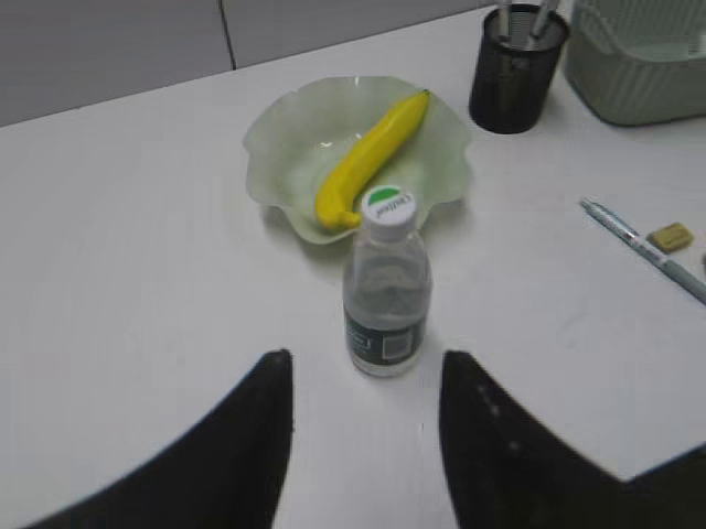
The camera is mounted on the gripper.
[request] How much farther than the spot at pixel <517, 349> is the spot at pixel <360, 108> from the camera?
[reply] 5.2 in
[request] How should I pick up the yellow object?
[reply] Grip it gently around the middle and lift it straight up, taking care not to knock the bowl or the bottle in front.
[request] For the spot at pixel <694, 494> and the spot at pixel <558, 186>, whose distance to the camera is larger?
[reply] The spot at pixel <558, 186>
[request] Tell me the distance from the camera to the bottle at <385, 291>.
[reply] 12.9 in
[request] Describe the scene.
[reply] A white tabletop holds a clear bottle with a white cap, standing in front of a pale green scalloped bowl with a yellow, banana-like object in it. Toward the right are a black cup holding some utensils or pens, a grey-green basket, a pen-like object and a small tan block. Two dark gripper fingers reach in from the bottom of the view.
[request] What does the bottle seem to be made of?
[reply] It looks like clear plastic.
